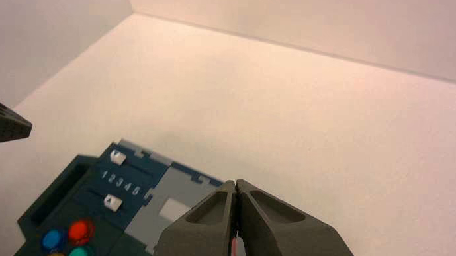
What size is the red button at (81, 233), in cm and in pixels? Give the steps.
Actual size ≈ 2.9 cm
Edge pixels: (81, 219), (81, 244)
Size in the image = 244 - 219 = 25 px
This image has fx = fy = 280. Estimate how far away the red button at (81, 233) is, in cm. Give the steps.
Distance = focal length · actual size / size in the image = 280 · 2.9 / 25 = 32.5 cm
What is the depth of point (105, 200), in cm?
34.8
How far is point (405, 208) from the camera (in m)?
0.377
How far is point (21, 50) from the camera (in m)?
0.631
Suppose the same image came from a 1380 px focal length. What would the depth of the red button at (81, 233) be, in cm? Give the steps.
Distance = focal length · actual size / size in the image = 1380 · 2.9 / 25 = 160.1 cm
